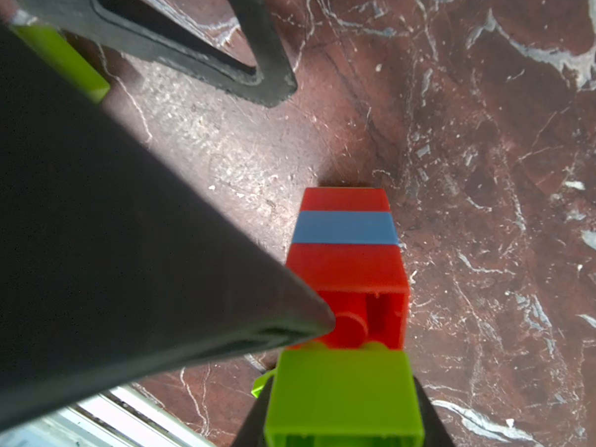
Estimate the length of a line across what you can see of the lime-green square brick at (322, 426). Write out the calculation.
Physical span ≈ 3.2 cm
Endpoints: (264, 426), (422, 426)
Span in the image = 422 - 264 = 158 px
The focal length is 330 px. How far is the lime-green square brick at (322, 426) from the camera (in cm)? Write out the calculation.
Distance from the camera = focal length * physical span / span in the image = 330 * 3.2 / 158 = 6.7 cm
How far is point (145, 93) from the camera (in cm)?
16.0
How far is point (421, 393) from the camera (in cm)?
8.3
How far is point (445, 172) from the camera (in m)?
0.17
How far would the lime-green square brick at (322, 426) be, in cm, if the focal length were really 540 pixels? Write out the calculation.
Distance from the camera = focal length * physical span / span in the image = 540 * 3.2 / 158 = 10.9 cm
